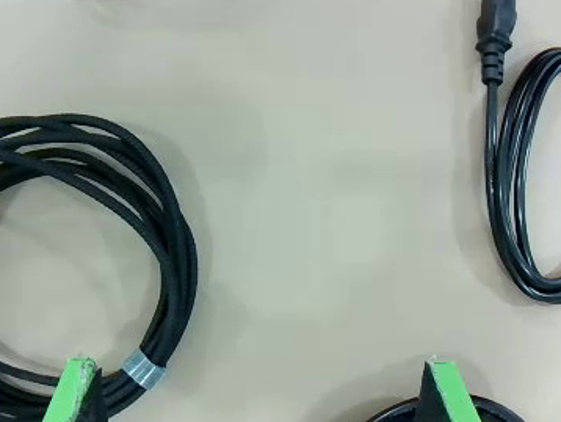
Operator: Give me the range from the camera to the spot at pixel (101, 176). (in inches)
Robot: approximately 9.3 in
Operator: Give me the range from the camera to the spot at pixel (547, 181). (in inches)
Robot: approximately 11.6 in
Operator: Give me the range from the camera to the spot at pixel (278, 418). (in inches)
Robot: approximately 9.7 in
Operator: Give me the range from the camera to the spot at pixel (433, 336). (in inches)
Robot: approximately 10.5 in
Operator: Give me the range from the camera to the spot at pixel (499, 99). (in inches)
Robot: approximately 11.5 in
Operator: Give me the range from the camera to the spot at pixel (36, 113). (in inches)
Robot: approximately 9.5 in
